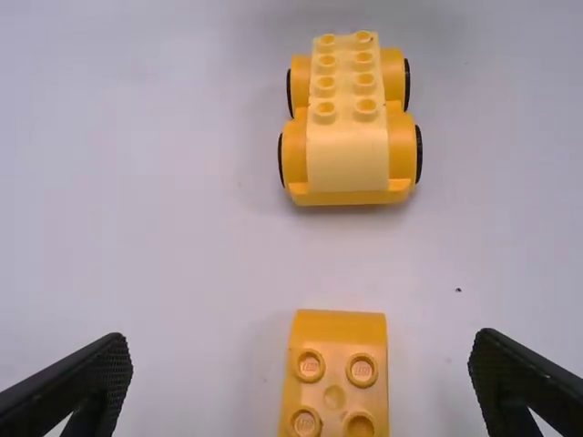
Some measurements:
I'd like to know the distance between the loose block located at (334, 365) and the surface at (189, 239).
A) 93 mm B) 49 mm

A) 93 mm

The surface at (50, 416) is how far from the surface at (374, 369)?
A) 78 mm B) 151 mm

A) 78 mm

Which is the closer of the two, the surface at (563, 74) or the loose block located at (334, 365)?
A) the loose block located at (334, 365) B) the surface at (563, 74)

A) the loose block located at (334, 365)

I want to know how far the surface at (520, 371) is from the surface at (199, 71).
A) 241 mm B) 159 mm

A) 241 mm

Measure how far the surface at (563, 74) and the surface at (451, 279) are from each other.
A) 96 mm B) 141 mm

B) 141 mm

Is the distance from the camera to the surface at (520, 371) smaller than the distance from the camera to the surface at (189, 239)?
A) No B) Yes

B) Yes

camera to the surface at (50, 416) distance pls
A) 66 mm B) 31 mm

A) 66 mm

What is the distance between the camera and the surface at (374, 369)?
A) 157 mm B) 103 mm

B) 103 mm

